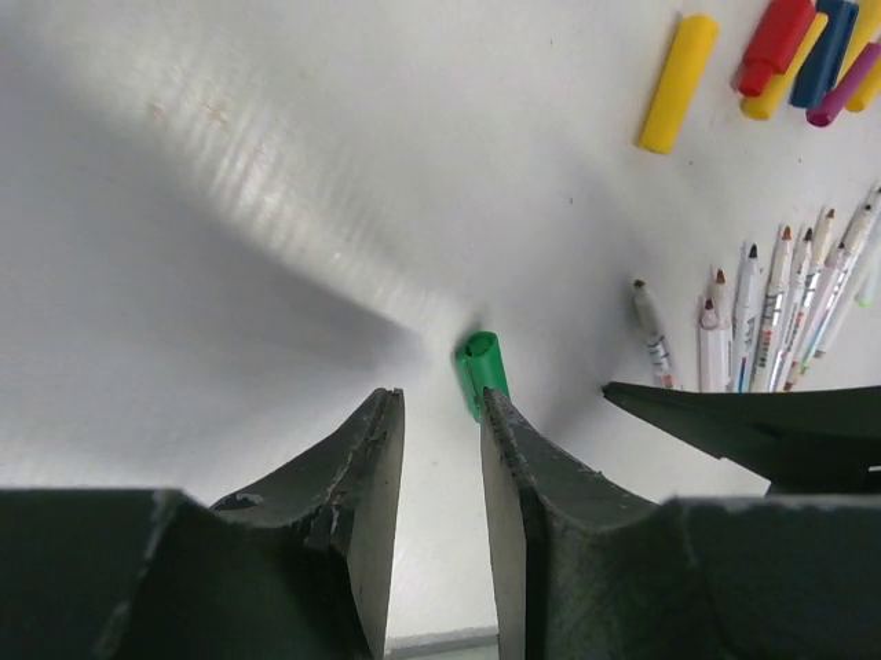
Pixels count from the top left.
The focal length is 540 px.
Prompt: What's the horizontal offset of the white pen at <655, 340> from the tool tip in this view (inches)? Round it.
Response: right 4 in

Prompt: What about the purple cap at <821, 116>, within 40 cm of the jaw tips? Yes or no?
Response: yes

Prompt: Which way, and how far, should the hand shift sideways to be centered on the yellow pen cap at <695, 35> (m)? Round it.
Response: right 0.08 m

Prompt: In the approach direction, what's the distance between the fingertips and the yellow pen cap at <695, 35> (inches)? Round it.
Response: 4 in

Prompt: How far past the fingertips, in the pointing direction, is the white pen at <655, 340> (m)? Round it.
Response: 0.07 m

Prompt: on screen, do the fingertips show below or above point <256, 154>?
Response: below

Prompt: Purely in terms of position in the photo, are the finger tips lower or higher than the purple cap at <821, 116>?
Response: lower

